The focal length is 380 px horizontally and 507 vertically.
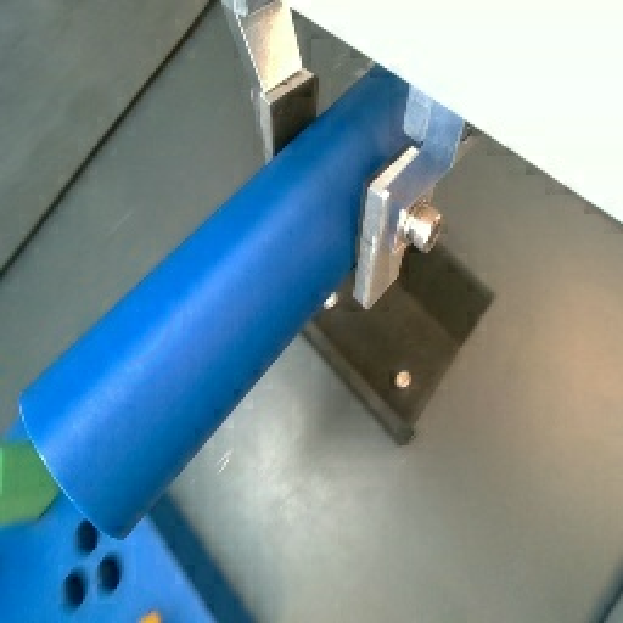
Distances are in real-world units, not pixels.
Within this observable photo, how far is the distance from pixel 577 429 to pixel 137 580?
0.33 metres

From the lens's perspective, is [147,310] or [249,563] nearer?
[147,310]

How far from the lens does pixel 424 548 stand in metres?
0.28

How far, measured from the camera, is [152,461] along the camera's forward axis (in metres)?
0.10

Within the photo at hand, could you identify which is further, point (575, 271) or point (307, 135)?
point (575, 271)

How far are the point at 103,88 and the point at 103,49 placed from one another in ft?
0.09

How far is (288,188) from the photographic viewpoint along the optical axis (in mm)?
124

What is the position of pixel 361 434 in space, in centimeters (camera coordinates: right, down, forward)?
(4.5, 7.2, 30.2)

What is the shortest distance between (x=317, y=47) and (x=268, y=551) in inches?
13.97

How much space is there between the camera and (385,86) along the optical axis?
0.15 m

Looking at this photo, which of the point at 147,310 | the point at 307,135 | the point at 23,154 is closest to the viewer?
the point at 147,310

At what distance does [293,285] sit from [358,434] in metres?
0.20

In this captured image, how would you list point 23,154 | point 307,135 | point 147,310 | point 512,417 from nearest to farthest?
point 147,310 → point 307,135 → point 512,417 → point 23,154

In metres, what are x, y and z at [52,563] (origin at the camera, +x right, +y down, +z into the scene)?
(-0.179, 0.133, 0.269)

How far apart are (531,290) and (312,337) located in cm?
18.2

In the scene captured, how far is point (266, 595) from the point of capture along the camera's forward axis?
0.29 metres

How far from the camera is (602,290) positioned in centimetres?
29.6

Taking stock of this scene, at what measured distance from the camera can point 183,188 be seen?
37.4cm

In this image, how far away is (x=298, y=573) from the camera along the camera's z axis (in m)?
0.29

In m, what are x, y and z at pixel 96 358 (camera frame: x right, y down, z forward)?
(-0.054, 0.009, 0.098)

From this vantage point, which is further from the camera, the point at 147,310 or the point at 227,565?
the point at 227,565

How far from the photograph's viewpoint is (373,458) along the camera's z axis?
0.30 metres
